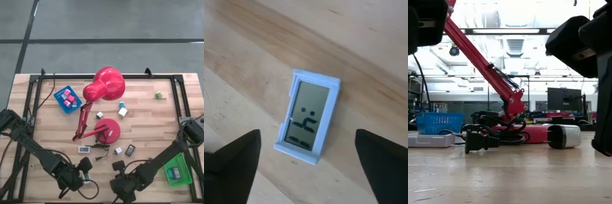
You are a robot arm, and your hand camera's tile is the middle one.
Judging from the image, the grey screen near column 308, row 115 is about 4.6 cm long.
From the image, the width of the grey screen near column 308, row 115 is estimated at 2.2 cm.
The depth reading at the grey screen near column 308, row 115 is 13.3 cm.
